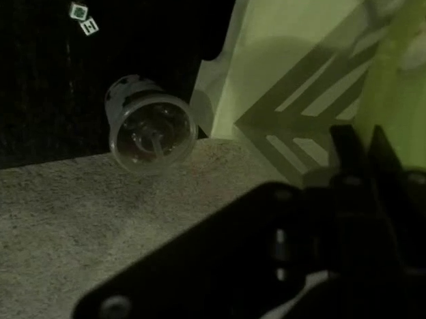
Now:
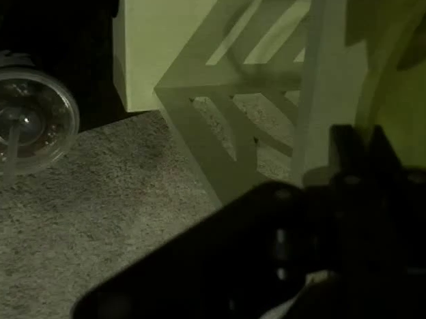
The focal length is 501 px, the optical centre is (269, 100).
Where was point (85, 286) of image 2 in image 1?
[59, 289]
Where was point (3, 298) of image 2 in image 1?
out of view
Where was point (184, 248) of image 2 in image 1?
on the gripper
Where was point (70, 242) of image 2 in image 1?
[57, 244]
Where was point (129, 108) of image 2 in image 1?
[212, 135]
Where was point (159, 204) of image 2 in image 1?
[145, 220]
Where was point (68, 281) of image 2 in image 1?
[45, 281]
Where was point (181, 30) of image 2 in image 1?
[265, 81]
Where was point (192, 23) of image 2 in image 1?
[273, 78]
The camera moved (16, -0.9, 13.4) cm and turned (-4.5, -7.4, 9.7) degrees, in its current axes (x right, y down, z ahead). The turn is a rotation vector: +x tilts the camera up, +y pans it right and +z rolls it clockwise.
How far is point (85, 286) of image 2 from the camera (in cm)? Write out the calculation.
In image 1: (59, 289)
Lens distortion: small
Without the rotation = (59, 289) rotated by (4.5, 7.4, -9.7) degrees = (165, 264)
Parallax in x = 165 - 85 = 80 px
Pixels from centre = 165 - 269 = -104 px
Depth = (focal length * move right - pixels from centre * move ahead) / parallax = (501 * 16 - (-104) * 13.4) / 80 = (8016 - (-1393.6)) / 80 = 9409.6 / 80 = 117.6 cm
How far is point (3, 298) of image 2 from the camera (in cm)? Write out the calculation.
In image 1: out of view, so can't triangulate
Depth by eye ≈ 110.4 cm
